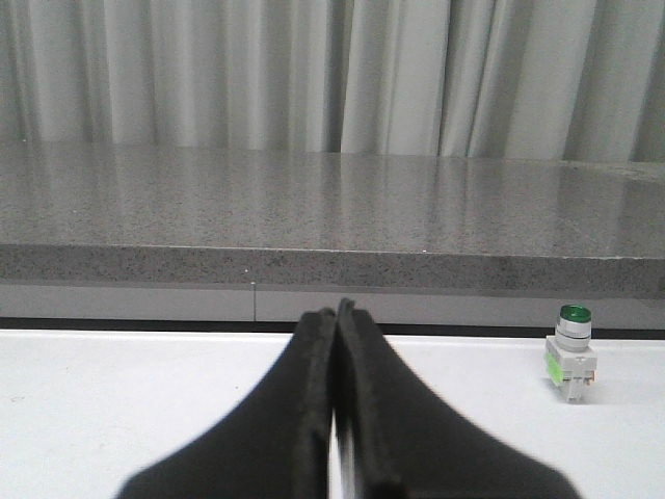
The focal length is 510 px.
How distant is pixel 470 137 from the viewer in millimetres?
1102

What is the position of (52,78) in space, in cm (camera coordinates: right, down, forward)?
(-56.8, -29.9, 104.0)

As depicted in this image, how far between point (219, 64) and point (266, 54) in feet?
0.356

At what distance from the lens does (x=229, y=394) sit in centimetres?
44.6

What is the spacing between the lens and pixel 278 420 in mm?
74

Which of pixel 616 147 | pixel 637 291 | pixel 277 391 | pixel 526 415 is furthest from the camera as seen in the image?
pixel 616 147

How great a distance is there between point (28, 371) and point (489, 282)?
0.450m

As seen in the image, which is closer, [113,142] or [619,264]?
[619,264]

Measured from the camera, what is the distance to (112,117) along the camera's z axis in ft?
3.494

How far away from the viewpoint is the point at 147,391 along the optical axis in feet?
1.464

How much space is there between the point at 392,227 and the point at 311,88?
1.814 feet

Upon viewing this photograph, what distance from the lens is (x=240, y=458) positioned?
0.208ft

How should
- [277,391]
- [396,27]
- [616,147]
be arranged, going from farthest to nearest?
[616,147], [396,27], [277,391]

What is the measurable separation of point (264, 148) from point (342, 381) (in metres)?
1.018

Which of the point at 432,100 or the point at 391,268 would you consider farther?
the point at 432,100

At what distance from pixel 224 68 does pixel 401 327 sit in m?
0.738

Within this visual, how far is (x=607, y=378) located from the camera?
48.3 centimetres

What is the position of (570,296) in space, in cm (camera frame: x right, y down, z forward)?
(25.2, 7.5, 54.4)

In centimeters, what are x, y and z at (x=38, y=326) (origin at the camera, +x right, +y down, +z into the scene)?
(-31.1, 10.6, 54.3)

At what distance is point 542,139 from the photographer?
1136 millimetres

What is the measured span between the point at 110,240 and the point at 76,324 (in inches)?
3.98

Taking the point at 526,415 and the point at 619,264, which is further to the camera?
the point at 619,264

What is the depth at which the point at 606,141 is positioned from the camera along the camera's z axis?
1.167 metres
